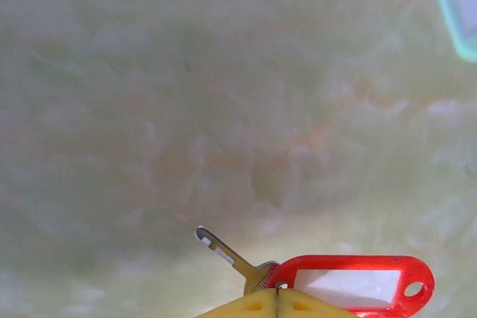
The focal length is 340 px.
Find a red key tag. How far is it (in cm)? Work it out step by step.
Location: (379, 287)
Opposite edges: (267, 287), (433, 288)
Apparent size = √((433 − 267)² + (288 − 287)²) = 166 px
Real size ≈ 4.8 cm
Depth = focal length × real size ÷ apparent size = 340 × 4.8 ÷ 166 = 9.8 cm
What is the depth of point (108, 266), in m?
0.13
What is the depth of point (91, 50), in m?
0.13
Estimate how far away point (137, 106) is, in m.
0.13
